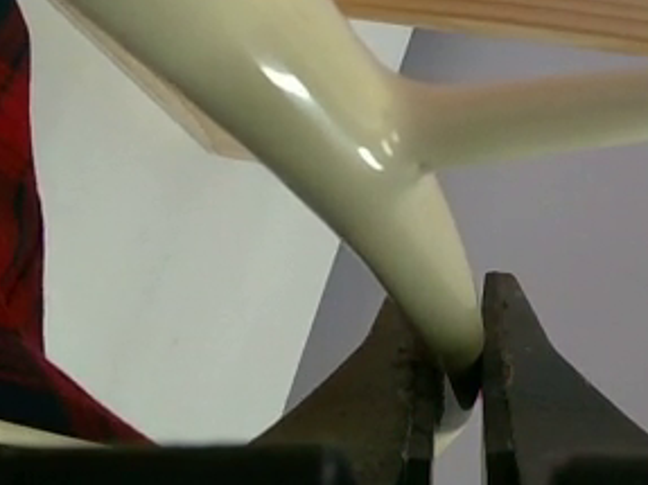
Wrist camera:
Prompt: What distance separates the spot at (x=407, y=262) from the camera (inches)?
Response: 3.6 inches.

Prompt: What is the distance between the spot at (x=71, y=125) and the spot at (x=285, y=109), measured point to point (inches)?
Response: 14.8 inches.

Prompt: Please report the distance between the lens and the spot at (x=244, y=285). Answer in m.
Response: 0.608 metres.

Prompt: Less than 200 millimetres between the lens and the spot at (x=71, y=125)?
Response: Nope.

